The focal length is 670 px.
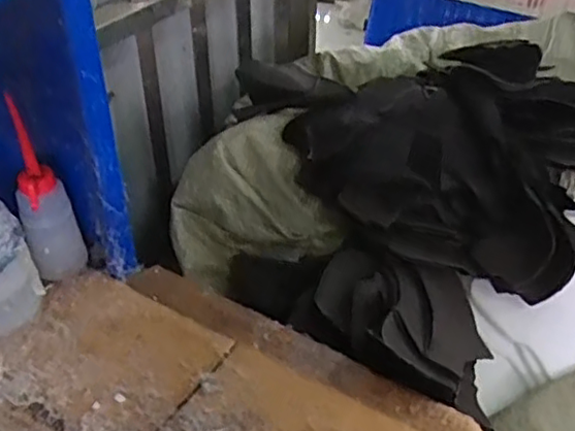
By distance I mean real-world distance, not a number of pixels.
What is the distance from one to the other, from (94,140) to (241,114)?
294mm

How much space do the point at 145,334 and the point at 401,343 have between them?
0.234 m

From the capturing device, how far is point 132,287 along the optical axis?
648mm

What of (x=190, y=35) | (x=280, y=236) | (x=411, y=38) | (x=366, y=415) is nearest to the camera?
(x=366, y=415)

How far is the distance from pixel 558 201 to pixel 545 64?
0.287 meters

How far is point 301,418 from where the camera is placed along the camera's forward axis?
533 millimetres

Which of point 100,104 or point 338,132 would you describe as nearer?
point 100,104

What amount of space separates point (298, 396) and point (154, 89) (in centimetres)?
43.5

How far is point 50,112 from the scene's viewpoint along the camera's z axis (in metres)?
0.618

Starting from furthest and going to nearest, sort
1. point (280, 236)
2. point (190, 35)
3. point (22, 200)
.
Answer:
point (190, 35)
point (280, 236)
point (22, 200)

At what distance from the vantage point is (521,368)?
75.2 centimetres

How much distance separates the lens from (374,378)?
57.0 centimetres

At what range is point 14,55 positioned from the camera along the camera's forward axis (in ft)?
1.944

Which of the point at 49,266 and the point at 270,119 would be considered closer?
the point at 49,266

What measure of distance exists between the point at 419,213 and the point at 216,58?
0.433 m

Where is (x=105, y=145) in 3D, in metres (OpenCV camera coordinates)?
(-0.157, -0.060, 0.580)

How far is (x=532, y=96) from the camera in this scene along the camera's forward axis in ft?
2.462

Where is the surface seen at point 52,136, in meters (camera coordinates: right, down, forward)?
(-0.222, -0.074, 0.632)

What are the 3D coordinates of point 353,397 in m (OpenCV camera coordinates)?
(0.054, 0.150, 0.549)

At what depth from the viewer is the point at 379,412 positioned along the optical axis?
0.537m

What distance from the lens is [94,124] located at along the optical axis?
0.561 metres

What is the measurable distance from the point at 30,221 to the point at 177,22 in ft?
1.281

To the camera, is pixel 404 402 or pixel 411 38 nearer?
pixel 404 402
